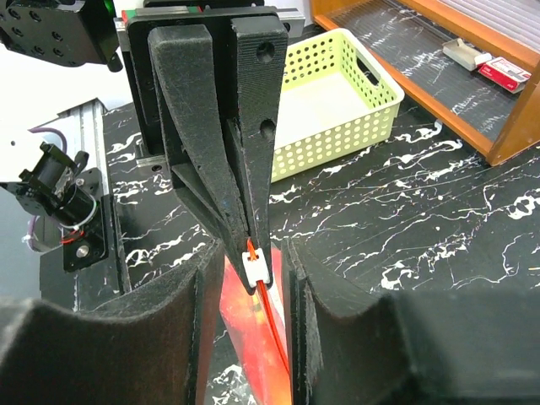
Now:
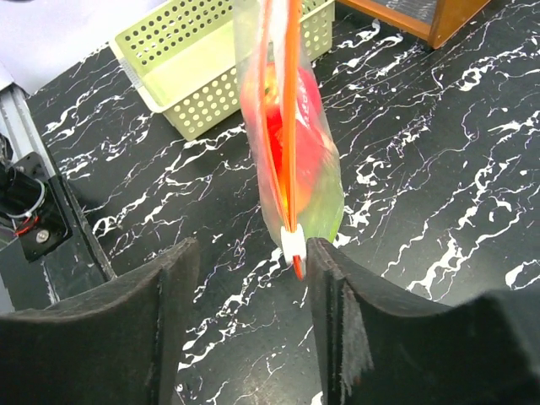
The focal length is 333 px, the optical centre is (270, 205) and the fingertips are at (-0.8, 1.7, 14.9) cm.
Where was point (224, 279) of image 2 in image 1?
[229, 346]
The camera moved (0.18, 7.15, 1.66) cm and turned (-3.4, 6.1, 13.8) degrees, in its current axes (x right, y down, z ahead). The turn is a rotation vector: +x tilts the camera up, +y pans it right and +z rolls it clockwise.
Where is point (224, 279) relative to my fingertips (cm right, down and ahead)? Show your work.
In image 1: (229, 346)
Lens distortion: small
Corrected for the turn = (229, 346) rotated by (3.4, -6.1, -13.8) degrees = (227, 335)
Shift in y = 335 - 279 = 56 px
Pixels from centre = 335 - 205 = 130 px
Depth = (focal length · move down - pixels from centre · move ahead) / shift = (333 · 7.15 - 130 · 1.66) / 56 = (2380.95 - 215.8) / 56 = 2165.15 / 56 = 38.7 cm
Right of the camera = (x - centre x) · depth / focal length = (224 - 270) · 38.7 / 333 = -5.3 cm
Down from the camera = (y - centre y) · depth / focal length = (279 - 205) · 38.7 / 333 = 8.6 cm
From the fingertips = (right, down, depth) - fingertips = (-5.3, 8.6, 38.7) - (-0.8, 1.7, 14.9) = (-4.5, 6.9, 23.8) cm
Would the fingertips close on that exact spot? no
